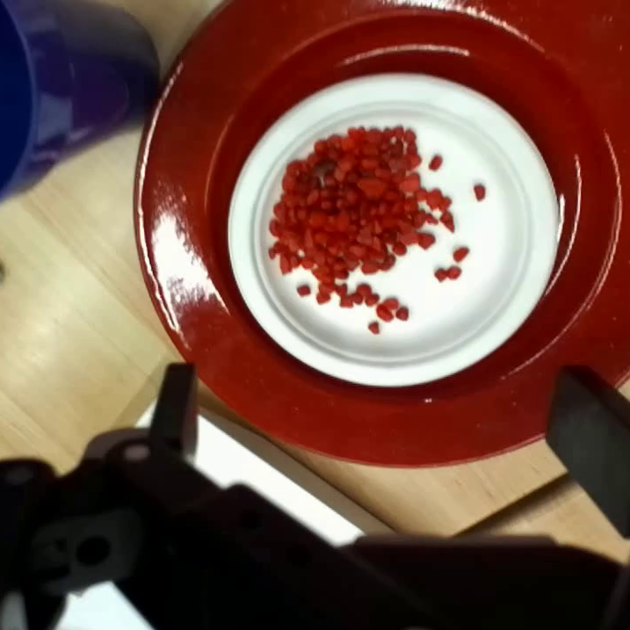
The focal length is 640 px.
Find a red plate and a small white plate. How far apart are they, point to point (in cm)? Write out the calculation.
Red plate: at (578, 64), depth ≈ 26.8 cm
Small white plate: at (469, 310), depth ≈ 32.0 cm
Difference in the image plane ≈ 10.6 cm
Depth difference = 32.0 - 26.8 = 5.2 cm
Distance = √(difference in the image plane² + depth difference²) = √(10.6² + 5.2²) = 11.8 cm
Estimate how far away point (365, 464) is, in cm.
34.9
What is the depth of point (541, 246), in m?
0.293
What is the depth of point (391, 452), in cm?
34.5
